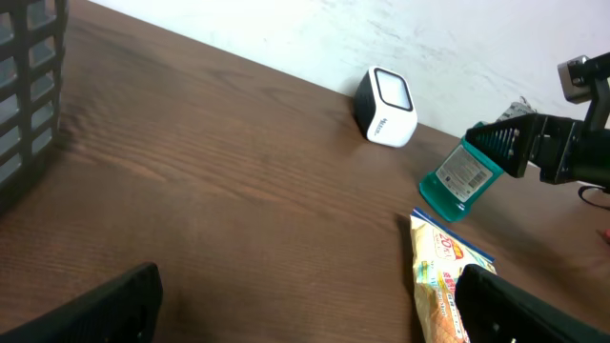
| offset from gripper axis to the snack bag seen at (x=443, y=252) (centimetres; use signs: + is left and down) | -14, 14 |
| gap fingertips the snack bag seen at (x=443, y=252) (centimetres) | 27 |
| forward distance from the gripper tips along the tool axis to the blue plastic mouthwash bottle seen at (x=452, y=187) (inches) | 12 |
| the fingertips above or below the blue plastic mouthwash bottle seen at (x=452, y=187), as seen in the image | below |
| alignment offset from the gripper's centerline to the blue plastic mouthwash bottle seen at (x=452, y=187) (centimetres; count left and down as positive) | -20, 13 |
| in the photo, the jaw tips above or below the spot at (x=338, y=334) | above |
